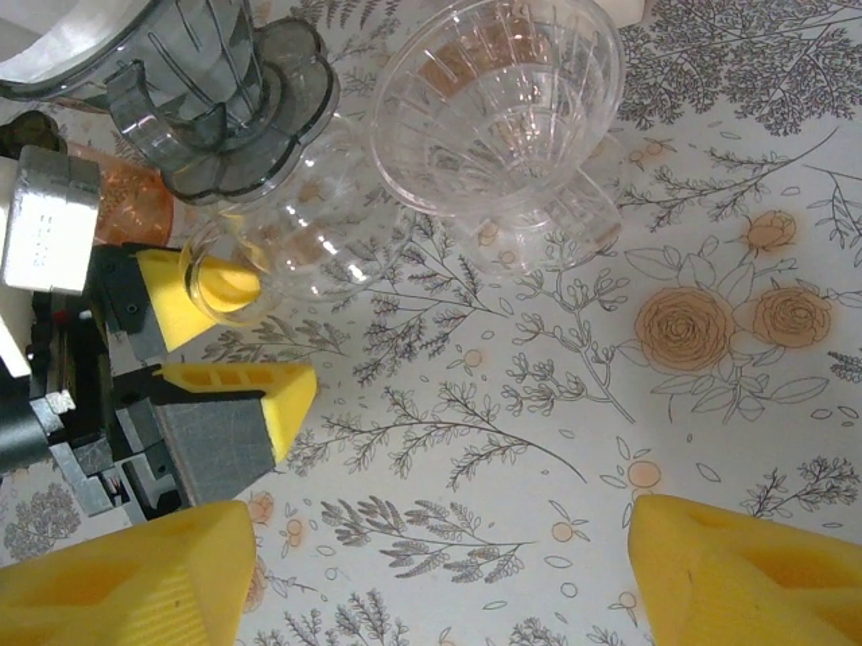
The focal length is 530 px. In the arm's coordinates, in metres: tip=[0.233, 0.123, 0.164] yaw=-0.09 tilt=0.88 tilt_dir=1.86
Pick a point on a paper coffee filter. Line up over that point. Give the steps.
Paper coffee filter: pixel (49, 37)
Spot straight below the gripper: (583, 518)
Gap right in the picture ~ -0.100 m
Gap up in the picture ~ 0.127 m
Picture right, in the arm's axes = (cos(yaw), sin(yaw)) = (cos(-0.09), sin(-0.09)) = (0.996, -0.090)
Picture up, in the arm's axes = (-sin(yaw), cos(yaw)) = (0.090, 0.996)
Move = gap right * picture right + gap up * picture up = -0.100 * (0.996, -0.090) + 0.127 * (0.090, 0.996) = (-0.088, 0.135) m
New position = tip + move = (0.233, 0.123) + (-0.088, 0.135) = (0.145, 0.258) m
Length of the move = sqrt((-0.088)**2 + 0.135**2) = 0.161 m
Lined up before the move (within 0.02 m)? 0.161 >= 0.02, so no
